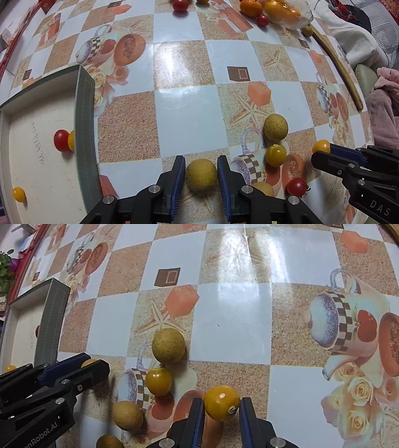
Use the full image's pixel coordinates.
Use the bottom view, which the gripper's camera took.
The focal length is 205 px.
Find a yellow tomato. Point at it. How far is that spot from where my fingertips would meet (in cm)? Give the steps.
Where the fingertips would meet: pixel (222, 409), depth: about 12.9 cm
Yellow tomato: pixel (221, 403), depth: about 11.3 cm
Ahead = object depth - fingertip depth = 11.3 - 12.9 = -1.6 cm
Right of the fingertips: about 0.0 cm
Down from the fingertips: about -0.8 cm
Total distance = sqrt(ahead^2 + right^2 + down^2) = sqrt((-1.6)^2 + 0.0^2 + (-0.8)^2) = 1.8 cm
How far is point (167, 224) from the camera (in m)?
0.196
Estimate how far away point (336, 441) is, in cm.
12.3
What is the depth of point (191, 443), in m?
0.078
